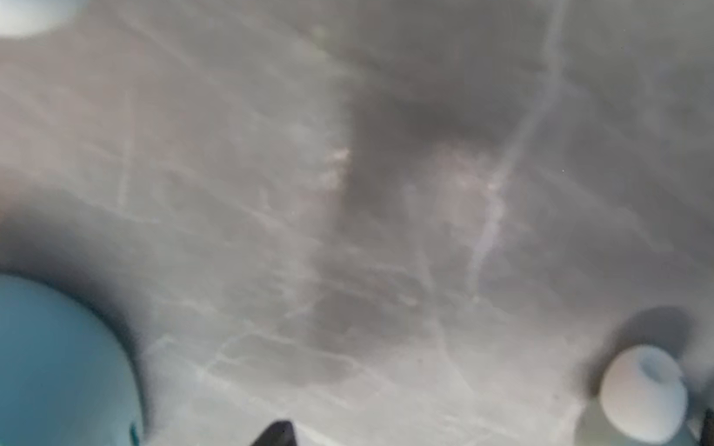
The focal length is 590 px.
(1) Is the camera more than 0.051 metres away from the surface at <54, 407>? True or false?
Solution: True
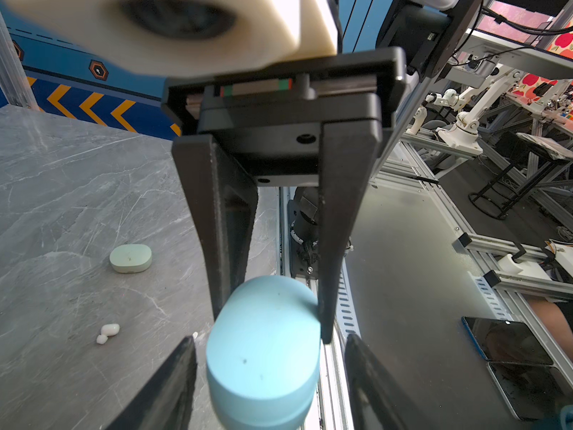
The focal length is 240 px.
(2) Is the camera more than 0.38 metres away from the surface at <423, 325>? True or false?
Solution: True
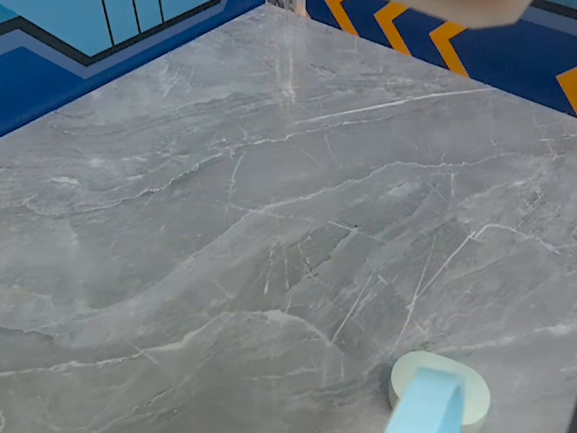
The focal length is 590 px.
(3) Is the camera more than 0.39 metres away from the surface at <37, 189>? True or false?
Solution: True
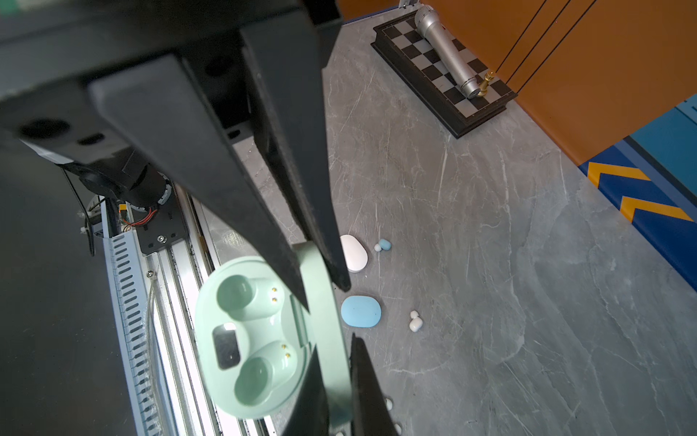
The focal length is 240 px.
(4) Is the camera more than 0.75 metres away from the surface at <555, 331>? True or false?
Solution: False
